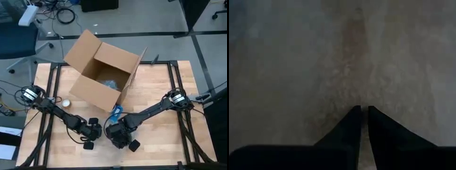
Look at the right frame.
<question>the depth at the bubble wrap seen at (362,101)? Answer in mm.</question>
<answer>approx. 110 mm</answer>
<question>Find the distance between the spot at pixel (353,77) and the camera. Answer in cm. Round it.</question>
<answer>approx. 11 cm</answer>
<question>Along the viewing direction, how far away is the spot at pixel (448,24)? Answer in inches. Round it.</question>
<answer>approx. 5 in</answer>
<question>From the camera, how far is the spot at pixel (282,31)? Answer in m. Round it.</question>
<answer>approx. 0.11 m</answer>
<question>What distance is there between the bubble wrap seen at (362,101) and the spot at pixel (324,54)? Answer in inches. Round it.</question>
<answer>approx. 2 in</answer>
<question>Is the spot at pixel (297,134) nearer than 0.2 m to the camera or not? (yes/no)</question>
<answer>yes</answer>
